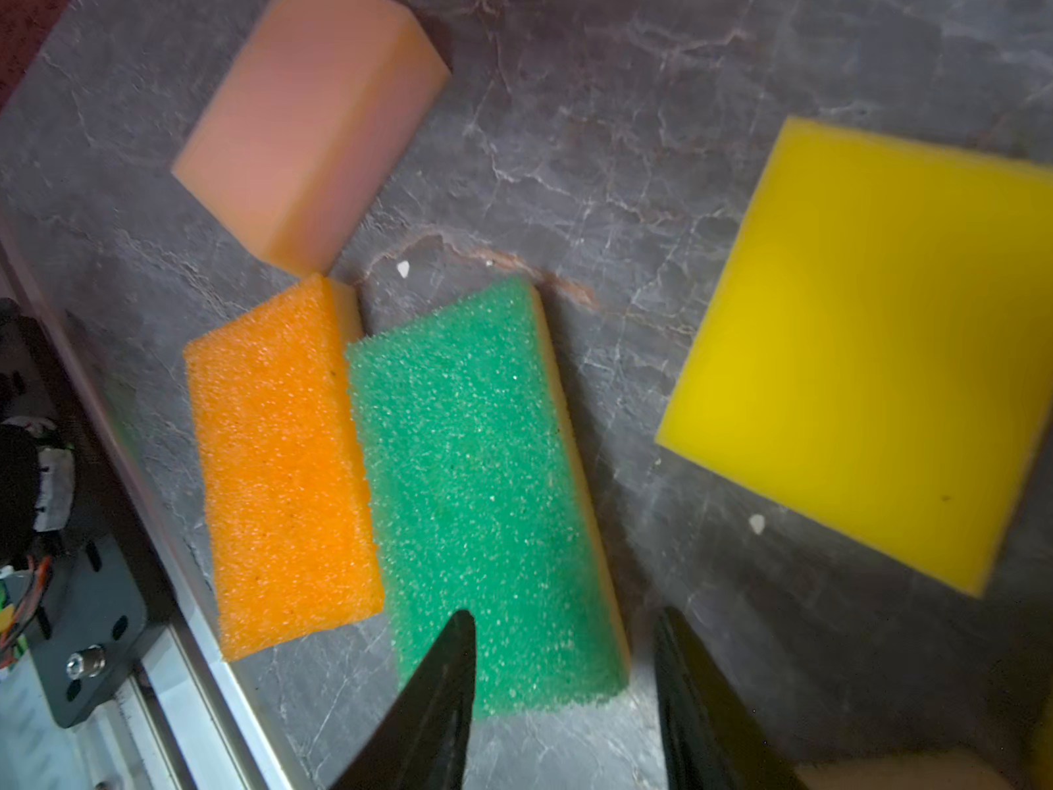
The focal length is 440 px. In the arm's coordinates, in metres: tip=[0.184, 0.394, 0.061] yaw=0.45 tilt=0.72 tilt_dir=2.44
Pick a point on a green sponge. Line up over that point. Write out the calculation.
Green sponge: pixel (484, 522)
Where the gripper would land: (587, 599)
Error right in the picture ≈ -0.032 m
Error up in the picture ≈ 0.018 m
Picture right, in the arm's axes = (cos(yaw), sin(yaw)) = (cos(0.45), sin(0.45)) = (0.900, 0.435)
Picture up, in the arm's axes = (-sin(yaw), cos(yaw)) = (-0.435, 0.900)
Move = error right × picture right + error up × picture up = -0.032 × (0.900, 0.435) + 0.018 × (-0.435, 0.900) = (-0.037, 0.002) m
Goal = tip + move = (0.184, 0.394) + (-0.037, 0.002) = (0.147, 0.396) m
Distance to move = √((-0.037)² + 0.002²) = 0.037 m
Lined up to begin with (within 0.02 m)? 0.037 ≥ 0.02, so no
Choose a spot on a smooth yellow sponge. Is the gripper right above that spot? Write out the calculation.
Smooth yellow sponge: pixel (866, 388)
Where the gripper would land: (587, 599)
Error right in the picture ≈ 0.069 m
Error up in the picture ≈ 0.049 m
Picture right, in the arm's axes = (cos(yaw), sin(yaw)) = (cos(0.45), sin(0.45)) = (0.900, 0.435)
Picture up, in the arm's axes = (-sin(yaw), cos(yaw)) = (-0.435, 0.900)
Move = error right × picture right + error up × picture up = 0.069 × (0.900, 0.435) + 0.049 × (-0.435, 0.900) = (0.041, 0.074) m
Goal = tip + move = (0.184, 0.394) + (0.041, 0.074) = (0.225, 0.468) m
Distance to move = √(0.041² + 0.074²) = 0.085 m
Lined up (within 0.02 m)? 0.085 ≥ 0.02, so no
